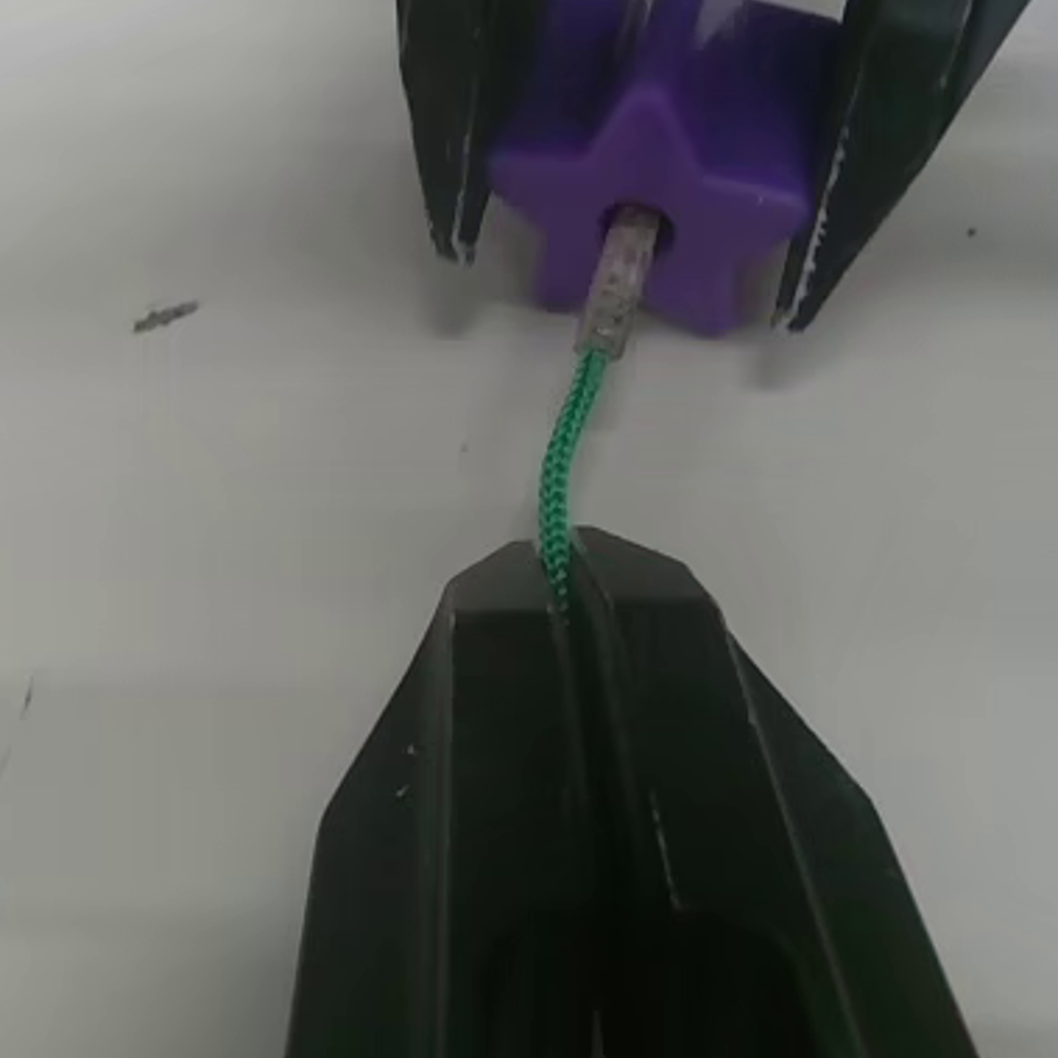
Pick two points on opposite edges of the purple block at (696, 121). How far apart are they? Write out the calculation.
Actual size: about 3.1 cm
Edges: (522, 91), (819, 143)
Size in the image = sqrt((819 - 522)^2 + (143 - 91)^2) = 302 px
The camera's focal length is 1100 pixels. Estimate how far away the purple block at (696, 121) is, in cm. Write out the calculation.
Distance = focal length * actual size / size in the image = 1100 * 3.1 / 302 = 11.3 cm
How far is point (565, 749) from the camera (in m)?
0.066
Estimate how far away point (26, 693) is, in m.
0.112
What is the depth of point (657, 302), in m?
0.124
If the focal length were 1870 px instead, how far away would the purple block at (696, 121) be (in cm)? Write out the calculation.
Distance = focal length * actual size / size in the image = 1870 * 3.1 / 302 = 19.2 cm
